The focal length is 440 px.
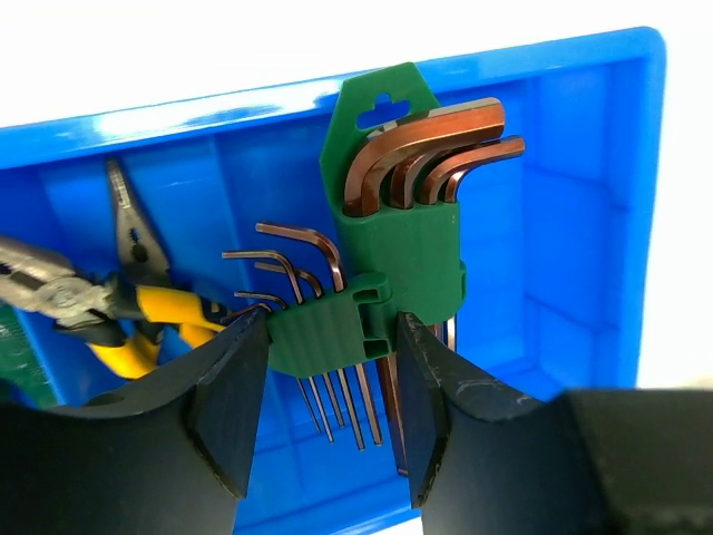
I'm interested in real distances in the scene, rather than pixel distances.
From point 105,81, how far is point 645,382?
418 millimetres

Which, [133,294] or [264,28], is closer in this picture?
[133,294]

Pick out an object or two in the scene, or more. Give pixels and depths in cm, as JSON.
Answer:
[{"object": "tray", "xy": [579, 223], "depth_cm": 21.8}, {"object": "pliers", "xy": [135, 314], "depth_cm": 17.8}]

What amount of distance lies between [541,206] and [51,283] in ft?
0.772

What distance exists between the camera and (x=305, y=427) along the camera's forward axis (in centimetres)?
26.2

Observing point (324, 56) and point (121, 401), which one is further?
point (324, 56)

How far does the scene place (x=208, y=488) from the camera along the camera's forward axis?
0.085 m

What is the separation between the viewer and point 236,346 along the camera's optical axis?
0.108 meters

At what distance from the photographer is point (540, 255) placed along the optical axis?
0.256 meters

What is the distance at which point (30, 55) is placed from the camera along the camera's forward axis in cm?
18.3

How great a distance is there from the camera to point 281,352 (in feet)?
0.507

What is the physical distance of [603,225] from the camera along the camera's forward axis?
0.203m

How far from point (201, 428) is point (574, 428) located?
0.065 meters

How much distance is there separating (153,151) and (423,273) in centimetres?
13.8

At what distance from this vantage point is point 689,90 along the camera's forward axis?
0.270 m

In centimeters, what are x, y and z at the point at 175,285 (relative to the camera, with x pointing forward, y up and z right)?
(22.2, -0.7, -8.8)

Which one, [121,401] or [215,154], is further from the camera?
[215,154]

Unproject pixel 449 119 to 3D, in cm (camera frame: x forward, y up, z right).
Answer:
(12.9, 4.5, 3.0)
